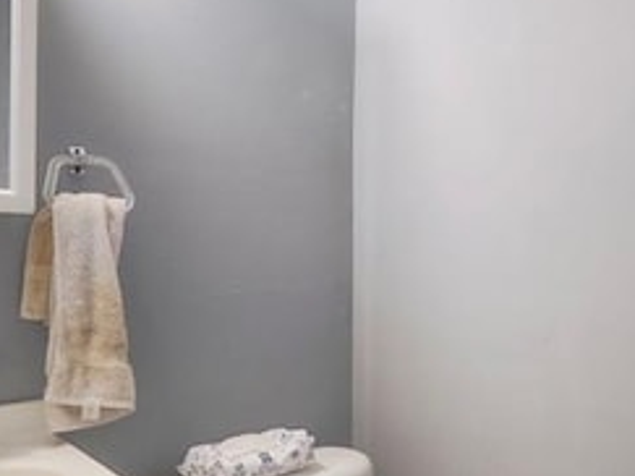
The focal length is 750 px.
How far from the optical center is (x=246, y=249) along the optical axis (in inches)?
65.2

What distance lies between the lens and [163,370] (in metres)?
1.57

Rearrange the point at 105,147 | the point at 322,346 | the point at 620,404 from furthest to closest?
the point at 322,346 > the point at 105,147 > the point at 620,404

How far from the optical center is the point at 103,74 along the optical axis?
1.48 meters

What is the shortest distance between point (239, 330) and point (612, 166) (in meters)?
0.86

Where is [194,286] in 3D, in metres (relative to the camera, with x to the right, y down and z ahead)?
(-0.24, 0.09, 1.60)

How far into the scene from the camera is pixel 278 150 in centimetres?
168

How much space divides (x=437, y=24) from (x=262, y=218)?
0.56m

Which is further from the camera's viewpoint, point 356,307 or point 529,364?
point 356,307

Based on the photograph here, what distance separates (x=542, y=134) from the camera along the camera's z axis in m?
1.30

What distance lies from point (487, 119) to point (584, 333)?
45 centimetres

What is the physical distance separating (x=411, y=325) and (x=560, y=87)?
64 centimetres

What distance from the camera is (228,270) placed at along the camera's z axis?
1.64 m

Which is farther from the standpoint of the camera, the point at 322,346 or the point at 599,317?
the point at 322,346

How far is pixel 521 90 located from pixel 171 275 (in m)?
0.78

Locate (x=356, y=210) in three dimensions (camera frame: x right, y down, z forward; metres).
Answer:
(0.10, -0.07, 1.79)

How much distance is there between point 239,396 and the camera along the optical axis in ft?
5.46

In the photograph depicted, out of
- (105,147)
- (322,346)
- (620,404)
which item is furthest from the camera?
(322,346)

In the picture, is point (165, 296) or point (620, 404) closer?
point (620, 404)

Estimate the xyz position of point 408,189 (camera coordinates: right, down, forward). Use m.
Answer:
(0.21, -0.11, 1.64)

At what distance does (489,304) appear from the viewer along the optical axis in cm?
144

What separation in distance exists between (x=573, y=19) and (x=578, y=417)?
2.25 feet

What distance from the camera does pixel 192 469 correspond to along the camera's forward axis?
4.85 ft
